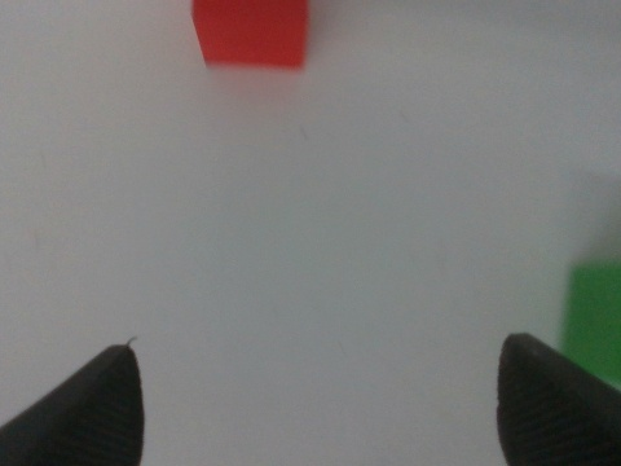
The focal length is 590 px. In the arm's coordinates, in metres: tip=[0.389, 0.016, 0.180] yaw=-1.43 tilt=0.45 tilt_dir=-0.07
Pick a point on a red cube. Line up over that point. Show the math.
Red cube: pixel (250, 30)
Where the gripper would land: (277, 323)
Offset right in the image ≈ -0.010 m
Offset up in the image ≈ 0.138 m
Image right, in the arm's axes = (cos(yaw), sin(yaw)) = (cos(-1.43), sin(-1.43)) = (0.140, -0.990)
Image up, in the arm's axes = (-sin(yaw), cos(yaw)) = (0.990, 0.140)
Move = offset right · image right + offset up · image up = -0.010 · (0.140, -0.990) + 0.138 · (0.990, 0.140) = (0.135, 0.029) m
New position = tip + move = (0.389, 0.016) + (0.135, 0.029) = (0.524, 0.045) m
Length of the move = √(0.135² + 0.029²) = 0.138 m
Already lined up (within 0.02 m)? 0.138 ≥ 0.02, so no
